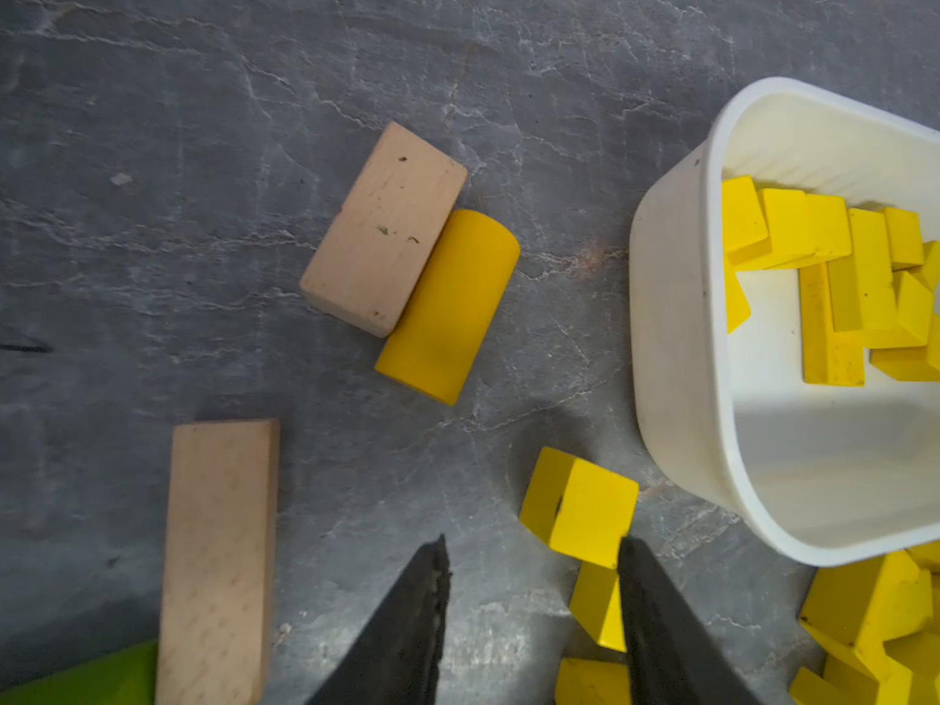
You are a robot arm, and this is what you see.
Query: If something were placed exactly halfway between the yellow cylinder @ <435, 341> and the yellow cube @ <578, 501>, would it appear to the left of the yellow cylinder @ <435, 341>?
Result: no
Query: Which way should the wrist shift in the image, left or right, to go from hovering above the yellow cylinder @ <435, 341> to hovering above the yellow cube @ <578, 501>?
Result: right
